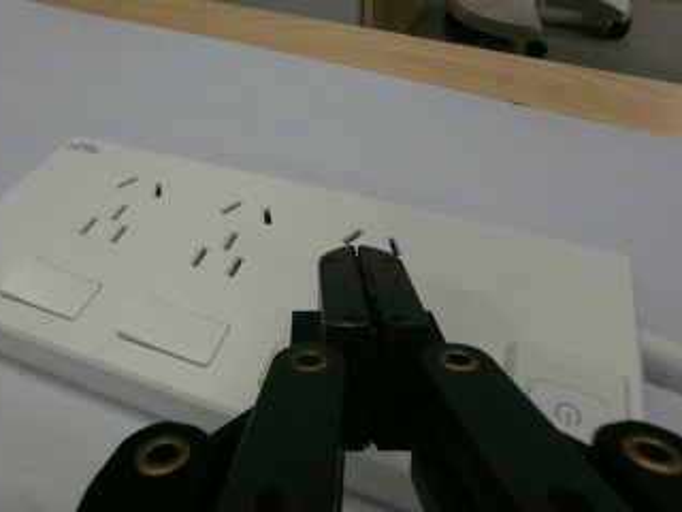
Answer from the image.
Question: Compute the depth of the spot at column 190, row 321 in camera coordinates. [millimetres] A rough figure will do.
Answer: 128

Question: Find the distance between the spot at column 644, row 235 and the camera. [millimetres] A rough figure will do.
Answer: 185

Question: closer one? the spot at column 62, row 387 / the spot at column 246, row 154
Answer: spot at column 62, row 387

